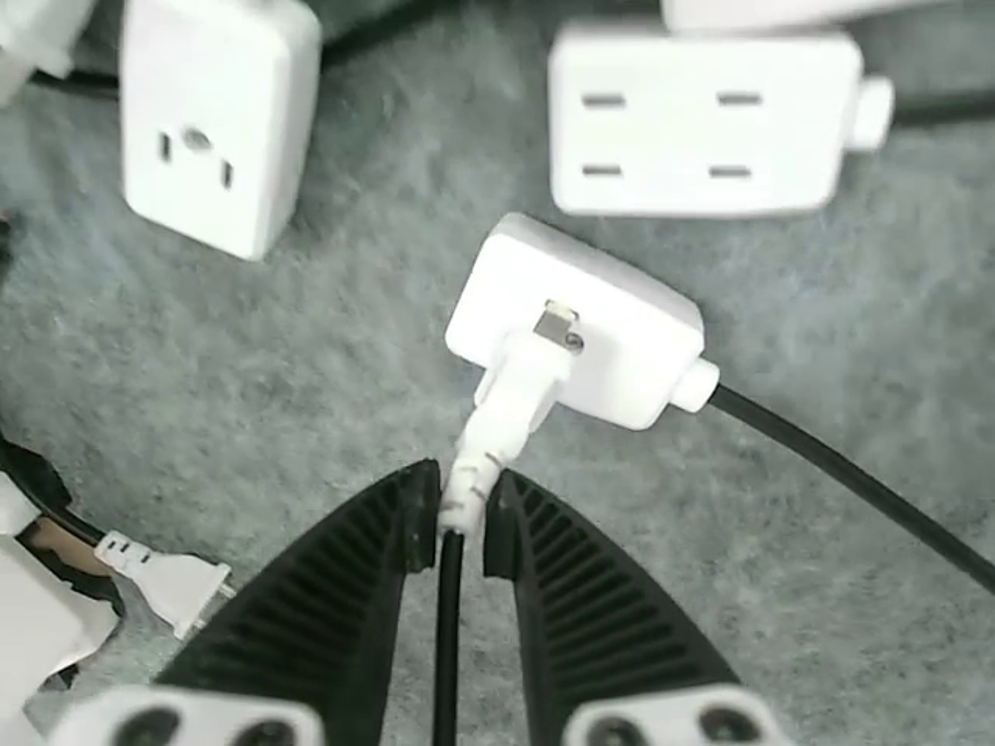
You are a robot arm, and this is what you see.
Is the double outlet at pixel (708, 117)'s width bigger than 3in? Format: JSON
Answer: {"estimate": false}
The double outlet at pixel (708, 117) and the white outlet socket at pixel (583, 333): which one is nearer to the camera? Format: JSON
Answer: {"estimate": "double outlet"}
